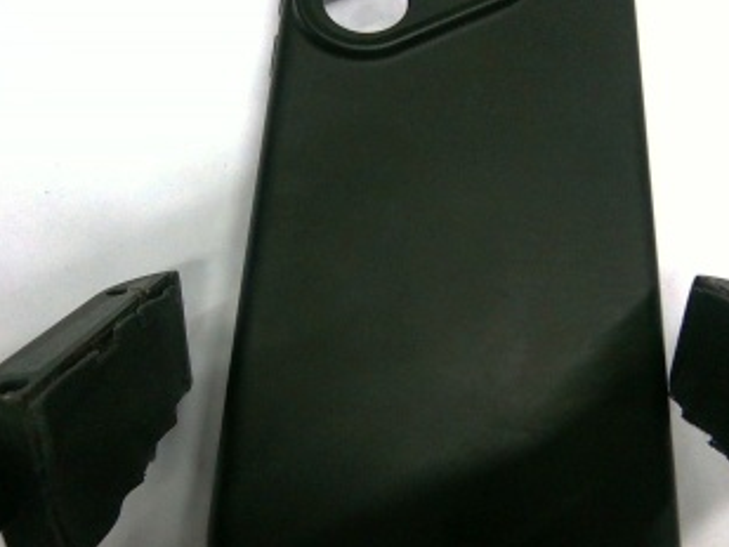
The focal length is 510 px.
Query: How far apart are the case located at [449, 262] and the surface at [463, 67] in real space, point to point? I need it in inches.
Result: 2.1 in.
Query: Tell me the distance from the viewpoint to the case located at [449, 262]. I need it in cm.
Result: 9.2 cm.
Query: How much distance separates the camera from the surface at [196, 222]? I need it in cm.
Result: 11.7 cm.
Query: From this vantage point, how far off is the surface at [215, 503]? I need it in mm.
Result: 87 mm.
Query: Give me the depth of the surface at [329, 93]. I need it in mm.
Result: 117 mm.
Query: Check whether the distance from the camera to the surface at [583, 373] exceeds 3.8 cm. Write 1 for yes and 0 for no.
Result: 1
